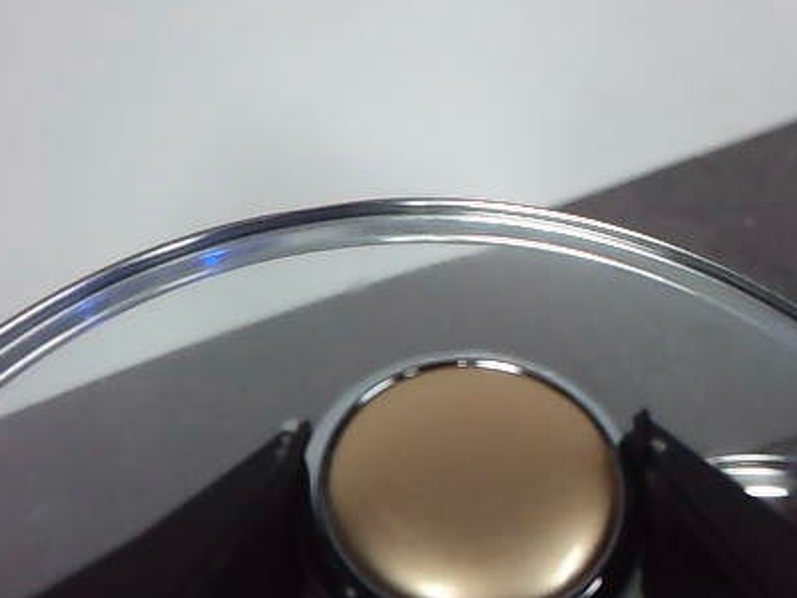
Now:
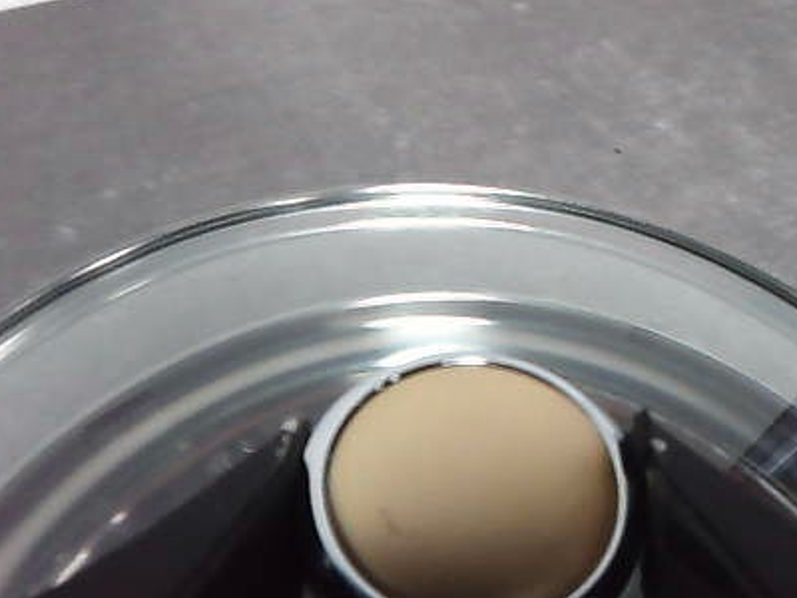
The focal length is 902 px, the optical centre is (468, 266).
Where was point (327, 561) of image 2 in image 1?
moved
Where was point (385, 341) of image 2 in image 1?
hidden
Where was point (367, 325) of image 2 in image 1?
hidden
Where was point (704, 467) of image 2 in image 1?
on the gripper
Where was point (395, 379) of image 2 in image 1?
moved
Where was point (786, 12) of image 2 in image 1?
out of view
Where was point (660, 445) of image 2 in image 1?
on the gripper
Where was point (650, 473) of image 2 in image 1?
on the gripper
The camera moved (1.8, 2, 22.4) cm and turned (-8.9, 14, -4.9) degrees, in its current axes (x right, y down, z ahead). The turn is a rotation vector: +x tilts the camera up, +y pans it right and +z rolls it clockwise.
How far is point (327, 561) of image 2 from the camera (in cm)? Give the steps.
Same point in image 1: it moved, so can't triangulate
Depth ≈ 10.9 cm
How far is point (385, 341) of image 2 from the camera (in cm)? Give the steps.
Same point in image 1: hidden, so can't triangulate
Depth ≈ 18.2 cm
